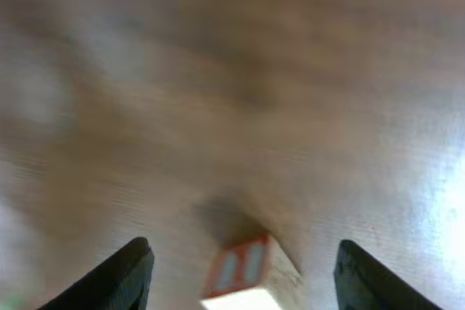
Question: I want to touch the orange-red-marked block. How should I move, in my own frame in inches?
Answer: 0.1 right, 1.5 down and 1.1 forward

